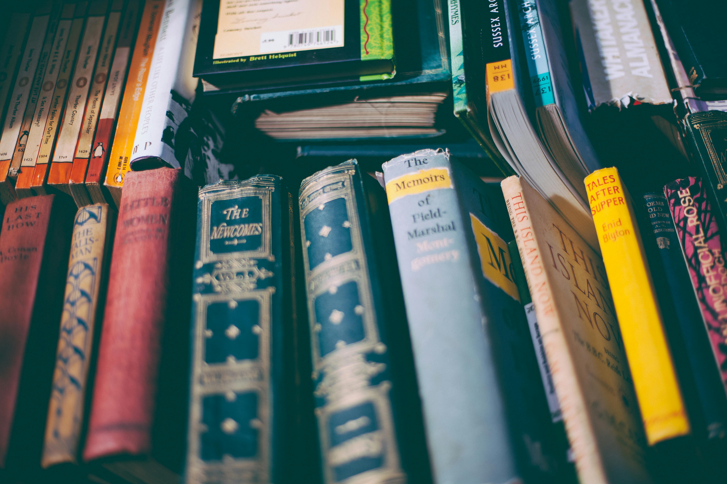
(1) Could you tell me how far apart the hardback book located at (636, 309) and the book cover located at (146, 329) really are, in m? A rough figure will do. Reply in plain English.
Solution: The hardback book located at (636, 309) and the book cover located at (146, 329) sit about 0.30m from each other.
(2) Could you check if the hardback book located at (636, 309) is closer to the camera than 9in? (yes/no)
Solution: No
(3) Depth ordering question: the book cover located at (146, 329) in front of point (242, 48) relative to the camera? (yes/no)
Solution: Yes
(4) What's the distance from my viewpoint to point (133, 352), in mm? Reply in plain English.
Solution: Relative to the camera, point (133, 352) sits at a depth of 292mm.
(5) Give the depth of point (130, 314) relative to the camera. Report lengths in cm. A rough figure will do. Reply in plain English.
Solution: In camera coordinates, point (130, 314) has a depth of 30cm.
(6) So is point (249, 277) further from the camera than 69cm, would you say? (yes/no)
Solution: No
